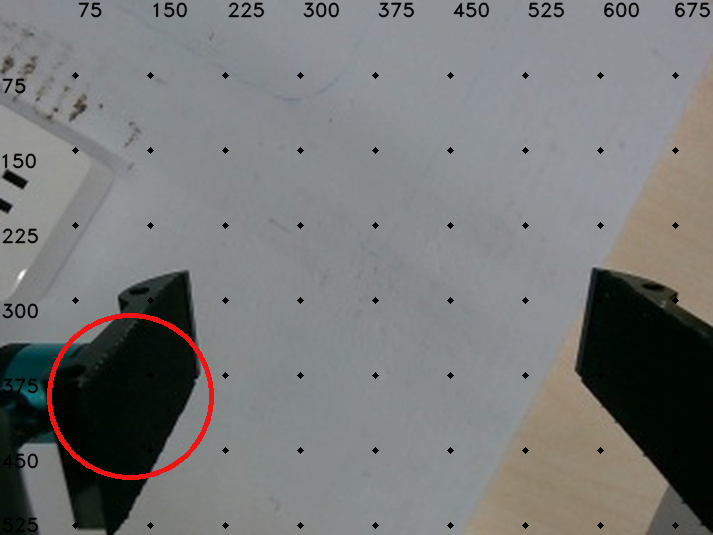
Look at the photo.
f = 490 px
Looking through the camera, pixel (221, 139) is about 11 inches away.
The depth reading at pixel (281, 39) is 11 inches.
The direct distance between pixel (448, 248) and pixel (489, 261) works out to 1 inch.
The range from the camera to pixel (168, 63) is 11 inches.
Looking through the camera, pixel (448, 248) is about 11 inches away.
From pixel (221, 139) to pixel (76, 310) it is 5 inches.
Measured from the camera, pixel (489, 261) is 11 inches away.
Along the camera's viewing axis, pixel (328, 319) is 11 inches out.
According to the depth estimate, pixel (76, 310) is 10 inches from the camera.
